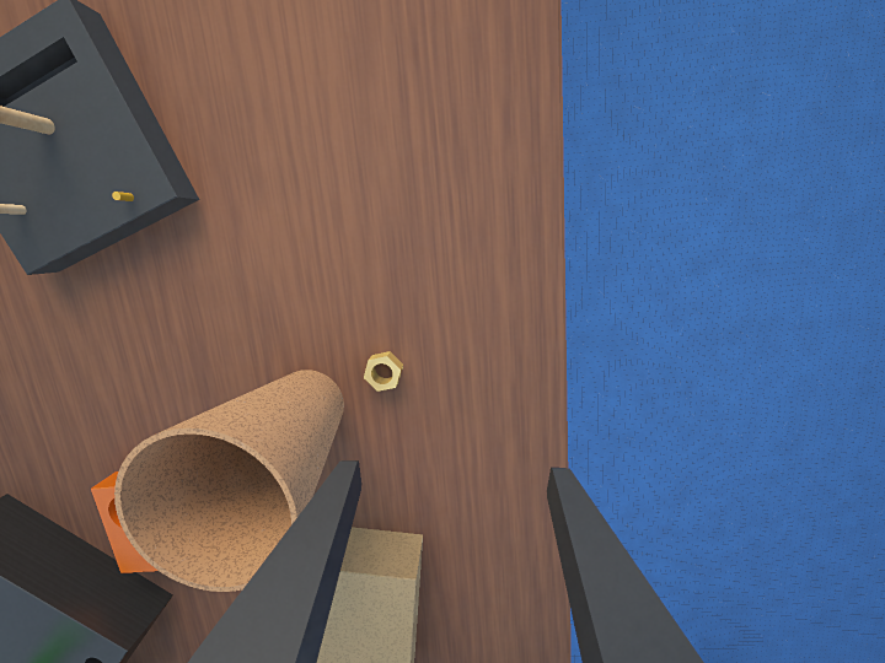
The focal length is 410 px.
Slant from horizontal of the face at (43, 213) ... 0°
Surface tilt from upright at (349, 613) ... 90°
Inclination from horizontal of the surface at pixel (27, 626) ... 0°
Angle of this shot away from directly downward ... 14°
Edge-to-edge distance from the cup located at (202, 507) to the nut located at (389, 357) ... 2 cm
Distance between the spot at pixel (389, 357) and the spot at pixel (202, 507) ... 11 cm
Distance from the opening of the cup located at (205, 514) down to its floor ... 10 cm
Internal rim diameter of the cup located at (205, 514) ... 7 cm
